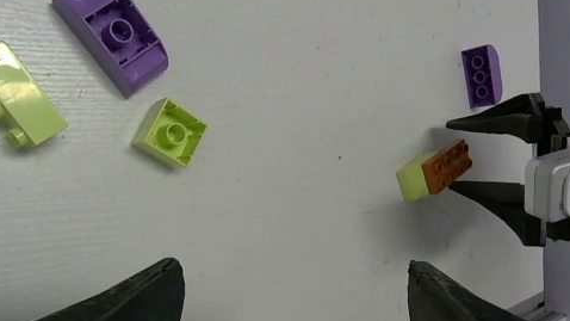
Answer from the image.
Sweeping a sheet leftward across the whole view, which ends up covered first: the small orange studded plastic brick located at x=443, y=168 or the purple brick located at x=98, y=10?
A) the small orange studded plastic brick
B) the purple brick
A)

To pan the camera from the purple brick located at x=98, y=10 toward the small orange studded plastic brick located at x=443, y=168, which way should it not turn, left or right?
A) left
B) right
A)

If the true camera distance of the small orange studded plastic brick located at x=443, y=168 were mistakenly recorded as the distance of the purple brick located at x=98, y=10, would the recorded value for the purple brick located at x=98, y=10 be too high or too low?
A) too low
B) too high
B)

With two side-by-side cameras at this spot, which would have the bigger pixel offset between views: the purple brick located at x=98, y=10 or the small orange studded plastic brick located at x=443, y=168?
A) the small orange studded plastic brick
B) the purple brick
B)

